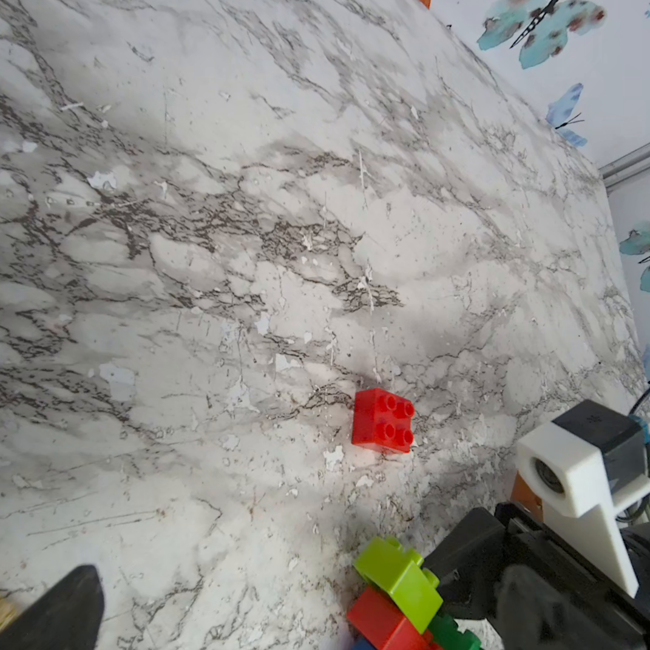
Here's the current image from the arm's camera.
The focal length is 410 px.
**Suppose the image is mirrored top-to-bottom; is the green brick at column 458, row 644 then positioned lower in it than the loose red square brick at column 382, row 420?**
no

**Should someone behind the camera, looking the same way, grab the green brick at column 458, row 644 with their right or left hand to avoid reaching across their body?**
right

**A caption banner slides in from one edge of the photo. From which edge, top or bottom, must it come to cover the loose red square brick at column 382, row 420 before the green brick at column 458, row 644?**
top

